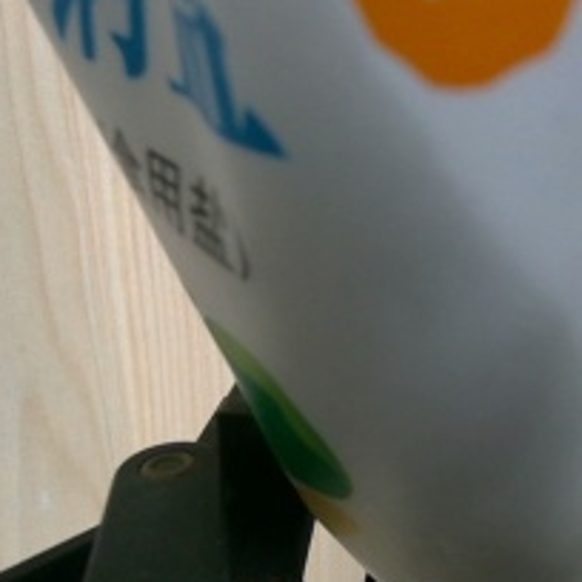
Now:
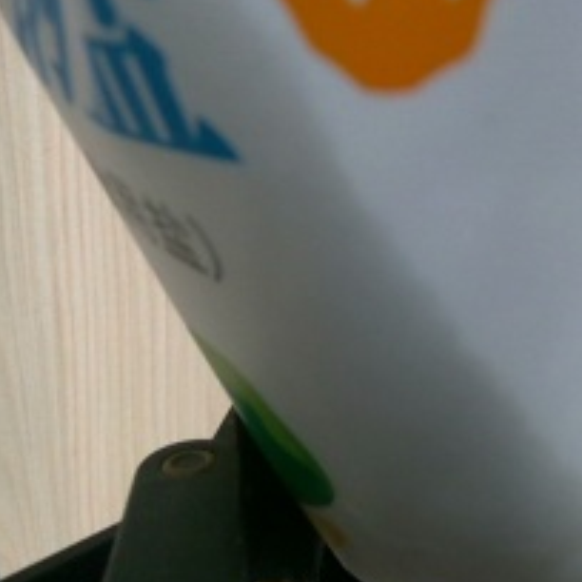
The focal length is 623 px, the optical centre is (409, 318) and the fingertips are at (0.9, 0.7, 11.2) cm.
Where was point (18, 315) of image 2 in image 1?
[97, 343]
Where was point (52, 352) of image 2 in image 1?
[130, 376]
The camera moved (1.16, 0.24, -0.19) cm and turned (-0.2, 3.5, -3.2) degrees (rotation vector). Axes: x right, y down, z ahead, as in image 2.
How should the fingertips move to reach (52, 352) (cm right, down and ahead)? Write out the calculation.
In image 1: (130, 376)
Lens distortion: small
With the camera's turn undone = (130, 376) rotated by (0.2, -3.5, 3.2) degrees = (80, 358)
Shift in x = 80 - 52 = 28 px
Pixels from centre = 80 - 409 = -329 px
Depth = (focal length * move right - pixels from centre * move ahead) / shift = (623 * 1.16 - (-329) * (-0.19)) / 28 = (722.68 - 62.51) / 28 = 660.17 / 28 = 23.6 cm
Right of the camera ~ -13.7 cm
Down from the camera ~ 1.3 cm
From the fingertips = (right, down, depth) - fingertips = (-13.7, 1.3, 23.6) - (0.9, 0.7, 11.2) = (-14.6, 0.6, 12.4) cm
Between the fingers? no
